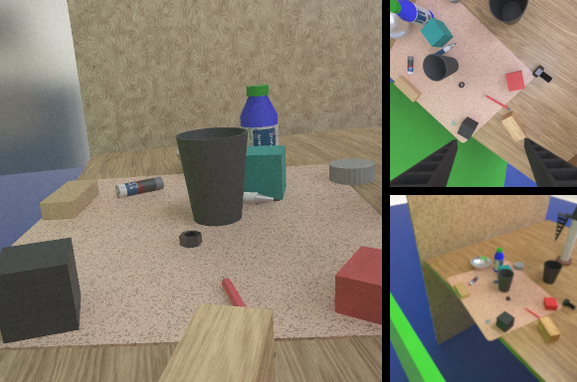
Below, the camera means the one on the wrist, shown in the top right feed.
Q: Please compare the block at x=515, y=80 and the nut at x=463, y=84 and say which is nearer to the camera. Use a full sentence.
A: For the block at x=515, y=80 versus the nut at x=463, y=84, closer to the camera is the block.
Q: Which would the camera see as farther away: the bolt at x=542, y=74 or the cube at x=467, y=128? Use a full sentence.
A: Comparing the cube at x=467, y=128 and the bolt at x=542, y=74, the more distant object is the cube.
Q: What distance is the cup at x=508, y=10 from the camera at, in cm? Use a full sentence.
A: The camera is separated from the cup at x=508, y=10 by 38.4 cm.
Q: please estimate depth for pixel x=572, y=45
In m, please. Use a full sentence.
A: The distance between the lens and pixel x=572, y=45 is 0.366 m.
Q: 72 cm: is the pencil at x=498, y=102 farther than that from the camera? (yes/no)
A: No.
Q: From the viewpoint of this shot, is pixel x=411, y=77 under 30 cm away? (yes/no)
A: No.
